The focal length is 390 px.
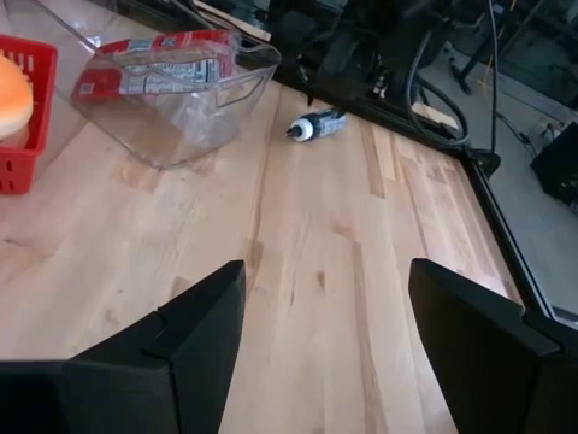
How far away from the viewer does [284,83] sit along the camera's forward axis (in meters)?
0.626

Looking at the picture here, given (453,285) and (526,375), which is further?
(453,285)

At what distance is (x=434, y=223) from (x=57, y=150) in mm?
439

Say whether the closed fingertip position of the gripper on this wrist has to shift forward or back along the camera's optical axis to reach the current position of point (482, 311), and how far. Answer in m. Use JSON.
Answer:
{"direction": "back", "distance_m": 0.036}

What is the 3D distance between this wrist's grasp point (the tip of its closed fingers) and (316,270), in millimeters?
270

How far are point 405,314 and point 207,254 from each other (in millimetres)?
199

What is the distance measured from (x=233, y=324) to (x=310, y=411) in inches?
8.81

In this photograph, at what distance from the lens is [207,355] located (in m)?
0.074

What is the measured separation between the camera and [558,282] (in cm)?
226.5

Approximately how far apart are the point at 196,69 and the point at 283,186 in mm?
152

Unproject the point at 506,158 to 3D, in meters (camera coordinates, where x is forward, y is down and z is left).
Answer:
(3.297, -0.502, -1.867)

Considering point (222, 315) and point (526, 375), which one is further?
point (222, 315)

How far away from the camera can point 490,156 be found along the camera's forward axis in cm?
68.6

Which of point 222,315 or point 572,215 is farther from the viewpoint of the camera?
point 572,215

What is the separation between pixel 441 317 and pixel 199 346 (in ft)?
0.176

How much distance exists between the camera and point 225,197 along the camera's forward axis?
39.8 centimetres

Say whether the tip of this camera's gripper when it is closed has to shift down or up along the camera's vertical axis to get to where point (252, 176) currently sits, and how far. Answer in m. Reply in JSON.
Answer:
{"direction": "up", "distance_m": 0.062}

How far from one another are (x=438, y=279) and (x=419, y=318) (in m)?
0.015

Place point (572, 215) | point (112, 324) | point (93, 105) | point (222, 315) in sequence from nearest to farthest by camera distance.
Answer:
point (222, 315) → point (112, 324) → point (93, 105) → point (572, 215)

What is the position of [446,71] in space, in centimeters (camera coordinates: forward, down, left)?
(425.1, -160.2, -173.5)

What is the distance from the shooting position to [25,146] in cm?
29.1

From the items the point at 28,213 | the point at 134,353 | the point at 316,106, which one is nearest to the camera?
the point at 134,353

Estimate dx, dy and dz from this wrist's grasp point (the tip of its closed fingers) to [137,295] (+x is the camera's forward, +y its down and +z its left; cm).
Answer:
(18.2, 4.0, 12.5)

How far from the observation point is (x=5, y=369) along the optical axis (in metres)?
0.035

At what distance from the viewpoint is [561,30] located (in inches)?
166.51

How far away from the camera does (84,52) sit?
1.210 ft

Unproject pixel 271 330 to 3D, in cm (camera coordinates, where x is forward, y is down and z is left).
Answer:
(31.4, 9.1, 1.4)
